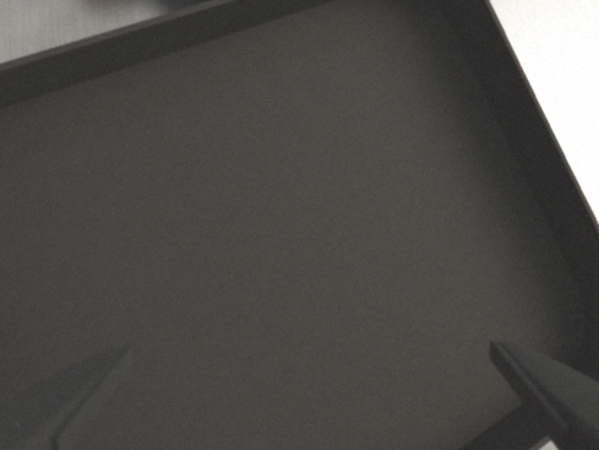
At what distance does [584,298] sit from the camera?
0.878 ft

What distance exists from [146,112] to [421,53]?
0.153m

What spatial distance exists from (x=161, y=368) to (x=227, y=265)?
0.175ft

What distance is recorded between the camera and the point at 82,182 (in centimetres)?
21.7

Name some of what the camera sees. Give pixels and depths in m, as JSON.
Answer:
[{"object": "tray", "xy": [272, 240], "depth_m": 0.234}]

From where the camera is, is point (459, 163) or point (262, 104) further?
point (459, 163)

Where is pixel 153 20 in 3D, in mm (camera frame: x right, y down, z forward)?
(-62, -87, 200)

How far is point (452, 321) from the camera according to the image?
0.250 m

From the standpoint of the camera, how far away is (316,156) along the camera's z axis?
0.798 feet

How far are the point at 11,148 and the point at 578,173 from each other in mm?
305

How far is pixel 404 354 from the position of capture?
9.55 inches

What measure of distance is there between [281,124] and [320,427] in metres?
0.149

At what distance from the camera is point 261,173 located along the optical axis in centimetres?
23.6

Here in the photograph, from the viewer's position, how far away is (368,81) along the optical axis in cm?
25.4

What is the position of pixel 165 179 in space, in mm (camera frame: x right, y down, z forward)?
(-63, -22, 225)

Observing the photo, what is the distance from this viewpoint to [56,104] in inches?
8.59
